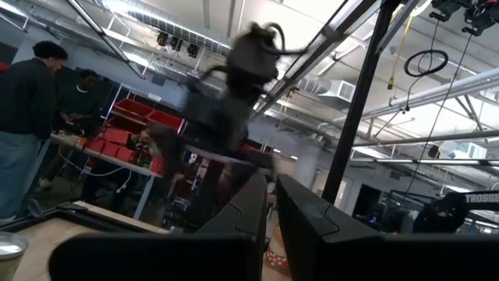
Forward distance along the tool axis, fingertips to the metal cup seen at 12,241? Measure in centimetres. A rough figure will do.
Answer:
18 centimetres.
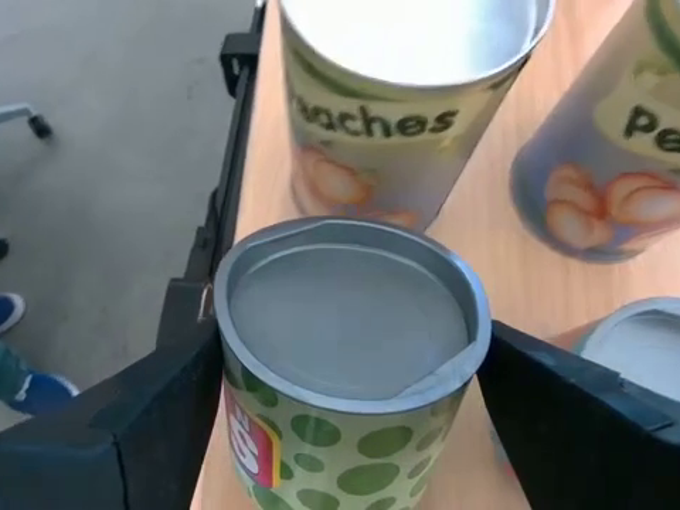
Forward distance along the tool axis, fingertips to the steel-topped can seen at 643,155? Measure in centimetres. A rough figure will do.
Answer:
4 centimetres.
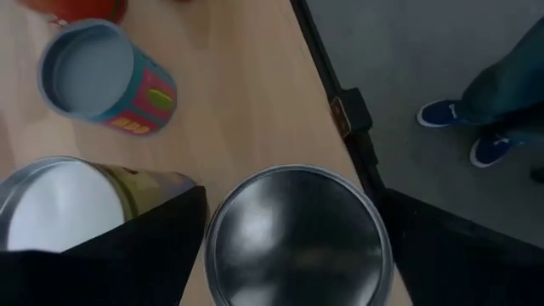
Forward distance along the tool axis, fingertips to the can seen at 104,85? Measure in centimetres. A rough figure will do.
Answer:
8 centimetres.
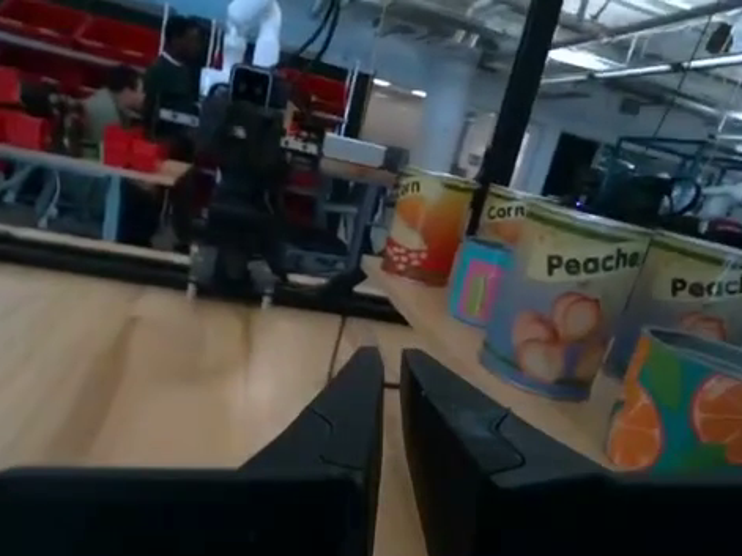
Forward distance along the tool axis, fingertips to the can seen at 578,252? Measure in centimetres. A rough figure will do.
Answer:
16 centimetres.
